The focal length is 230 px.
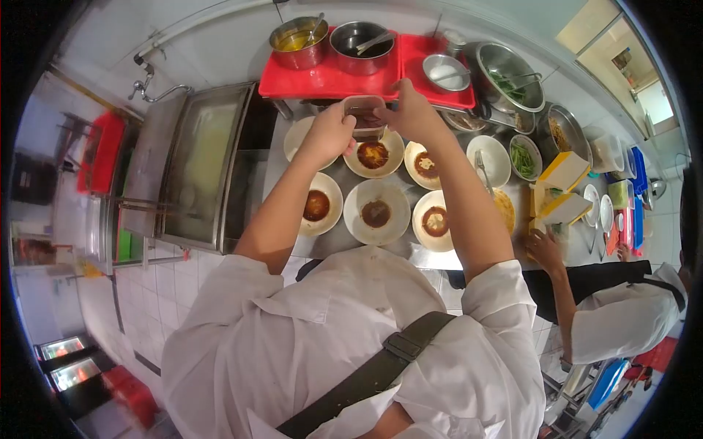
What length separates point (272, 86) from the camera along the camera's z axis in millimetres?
437

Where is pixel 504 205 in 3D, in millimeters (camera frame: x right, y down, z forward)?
(431, -37, 541)

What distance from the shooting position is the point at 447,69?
440 millimetres

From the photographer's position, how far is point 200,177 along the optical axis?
615 millimetres

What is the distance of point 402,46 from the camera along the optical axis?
0.431m

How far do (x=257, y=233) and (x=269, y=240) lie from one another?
0.073 feet

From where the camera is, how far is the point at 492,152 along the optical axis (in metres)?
0.558

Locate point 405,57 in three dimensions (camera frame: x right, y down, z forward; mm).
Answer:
(128, -398, 440)

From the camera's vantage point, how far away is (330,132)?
13.15 inches

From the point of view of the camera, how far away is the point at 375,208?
0.562 metres

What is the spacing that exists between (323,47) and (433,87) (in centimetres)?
28.5

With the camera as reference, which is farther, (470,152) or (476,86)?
(470,152)

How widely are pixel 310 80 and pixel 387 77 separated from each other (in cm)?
20.5

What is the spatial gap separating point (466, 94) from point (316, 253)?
0.572m

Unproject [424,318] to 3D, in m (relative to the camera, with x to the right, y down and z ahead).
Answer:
(0.086, 0.121, 0.246)

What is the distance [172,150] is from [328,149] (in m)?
0.728

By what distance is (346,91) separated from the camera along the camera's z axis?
48.0 cm

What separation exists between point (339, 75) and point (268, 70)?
17.8 cm

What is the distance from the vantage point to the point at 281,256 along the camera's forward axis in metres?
0.368
